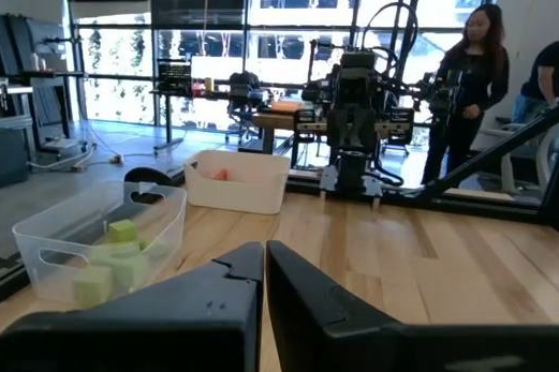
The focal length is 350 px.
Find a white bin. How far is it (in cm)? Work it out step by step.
Location: (251, 193)
Endpoints: (186, 176), (285, 186)
Apparent size = sqrt((285 - 186)^2 + (186 - 176)^2) = 100 px
Real size ≈ 18.3 cm
Distance = focal length * real size / apparent size = 350 * 18.3 / 100 = 64.0 cm
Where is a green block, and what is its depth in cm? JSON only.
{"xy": [93, 283], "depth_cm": 35.7}
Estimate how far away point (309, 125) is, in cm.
58.1
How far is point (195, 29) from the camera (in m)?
4.13
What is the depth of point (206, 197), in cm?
65.3
